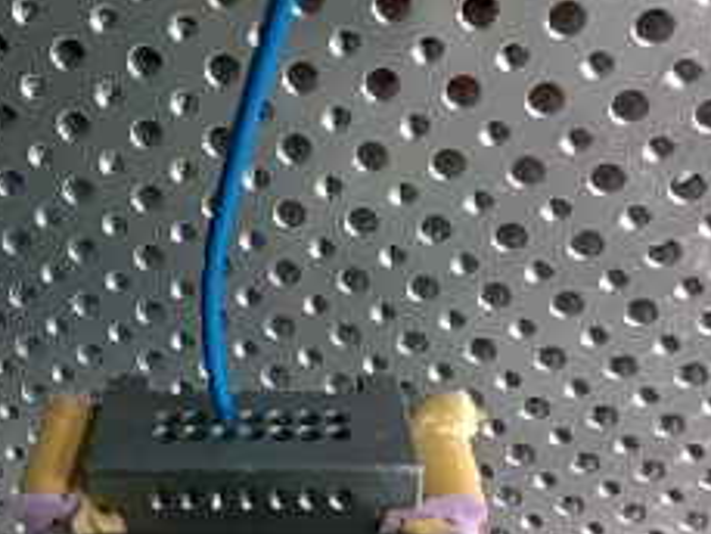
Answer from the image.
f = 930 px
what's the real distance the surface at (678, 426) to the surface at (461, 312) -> 0.080 m
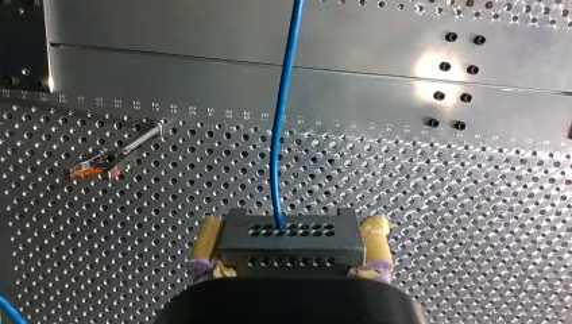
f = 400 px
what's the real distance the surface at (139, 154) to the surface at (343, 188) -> 0.236 m
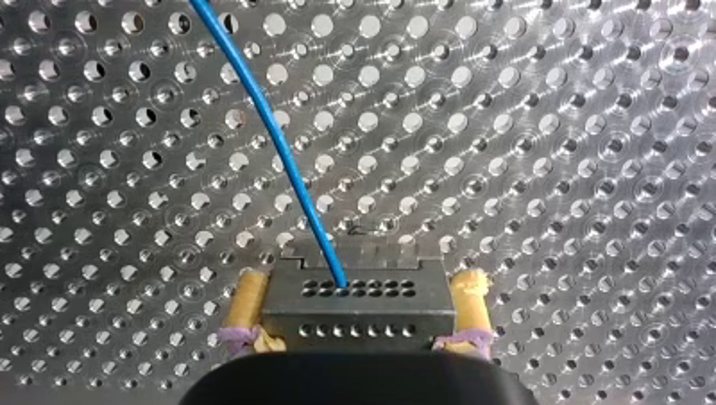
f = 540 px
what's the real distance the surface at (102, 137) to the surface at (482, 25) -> 0.175 m
